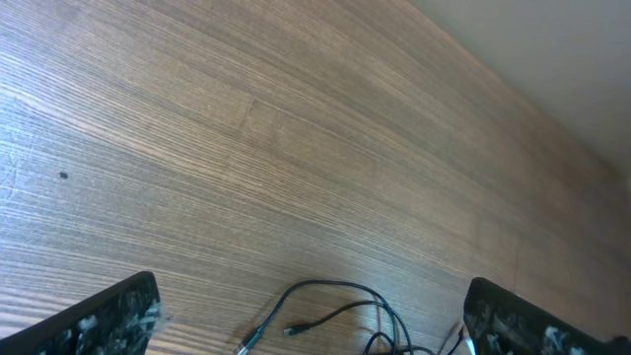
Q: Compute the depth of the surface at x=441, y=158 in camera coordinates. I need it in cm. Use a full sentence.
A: The z-distance from the camera to the surface at x=441, y=158 is 47.0 cm.
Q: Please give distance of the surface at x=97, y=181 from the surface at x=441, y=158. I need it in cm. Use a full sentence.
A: Taking depth into account, the surface at x=97, y=181 and the surface at x=441, y=158 are 42.1 cm apart.
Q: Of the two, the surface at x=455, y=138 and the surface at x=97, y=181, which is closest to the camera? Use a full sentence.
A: Between the surface at x=455, y=138 and the surface at x=97, y=181, the one more in the foreground is the surface at x=97, y=181.
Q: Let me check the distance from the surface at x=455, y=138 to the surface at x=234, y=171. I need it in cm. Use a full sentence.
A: Between the surface at x=455, y=138 and the surface at x=234, y=171, the distance is 35.3 cm.
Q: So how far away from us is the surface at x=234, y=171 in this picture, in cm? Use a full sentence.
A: The estimated depth of the surface at x=234, y=171 from the camera is 31.4 cm.
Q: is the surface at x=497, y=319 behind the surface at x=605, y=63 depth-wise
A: No.
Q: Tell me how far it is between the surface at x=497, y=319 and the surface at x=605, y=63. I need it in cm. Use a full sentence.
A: Measured in 3D, the distance from the surface at x=497, y=319 to the surface at x=605, y=63 is 68.6 cm.
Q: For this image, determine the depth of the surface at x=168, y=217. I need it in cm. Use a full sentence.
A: The picture puts the surface at x=168, y=217 at a depth of 27.7 cm.
